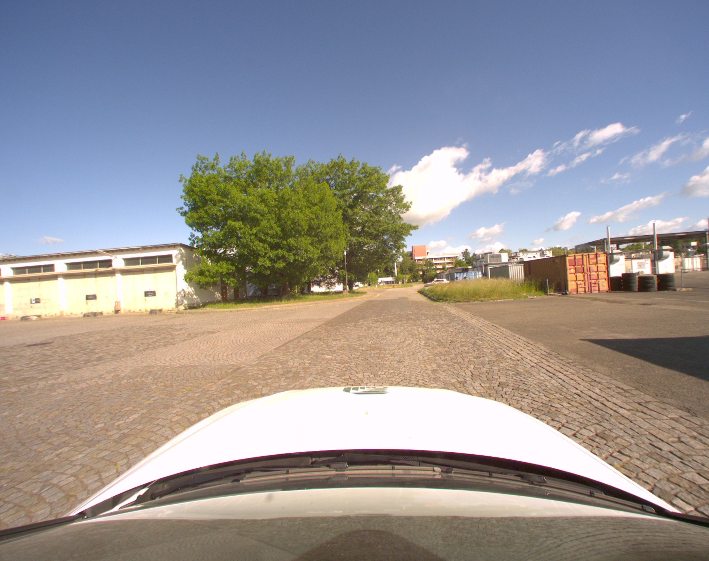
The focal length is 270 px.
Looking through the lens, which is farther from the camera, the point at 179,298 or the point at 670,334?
the point at 179,298

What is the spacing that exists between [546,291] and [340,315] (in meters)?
14.5

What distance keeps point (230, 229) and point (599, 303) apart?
23.7m

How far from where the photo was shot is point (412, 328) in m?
8.49

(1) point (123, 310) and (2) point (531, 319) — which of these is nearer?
(2) point (531, 319)

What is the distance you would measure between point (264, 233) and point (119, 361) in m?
15.6

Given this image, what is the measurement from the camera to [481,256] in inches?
2194

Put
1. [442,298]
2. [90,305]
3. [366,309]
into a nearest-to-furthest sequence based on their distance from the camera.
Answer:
[366,309], [442,298], [90,305]

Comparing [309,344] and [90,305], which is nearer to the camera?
[309,344]

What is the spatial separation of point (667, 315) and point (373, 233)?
2727 cm

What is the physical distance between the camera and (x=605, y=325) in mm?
7183

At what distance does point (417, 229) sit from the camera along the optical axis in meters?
33.2

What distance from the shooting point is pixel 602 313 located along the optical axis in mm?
8956

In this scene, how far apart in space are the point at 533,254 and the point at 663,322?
53624 mm

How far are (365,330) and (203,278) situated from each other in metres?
17.5

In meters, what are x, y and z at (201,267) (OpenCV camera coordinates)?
(-14.25, -1.17, 26.08)

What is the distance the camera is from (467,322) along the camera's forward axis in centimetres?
933

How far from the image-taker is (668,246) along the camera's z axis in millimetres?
45975

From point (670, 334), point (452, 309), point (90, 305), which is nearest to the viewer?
point (670, 334)

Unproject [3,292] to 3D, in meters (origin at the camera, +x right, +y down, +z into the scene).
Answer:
(-33.30, 1.15, 27.00)

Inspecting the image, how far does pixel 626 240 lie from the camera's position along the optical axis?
168ft

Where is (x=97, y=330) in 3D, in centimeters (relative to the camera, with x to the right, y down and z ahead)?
(-1317, 250, 1444)

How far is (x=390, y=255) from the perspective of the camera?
119 feet
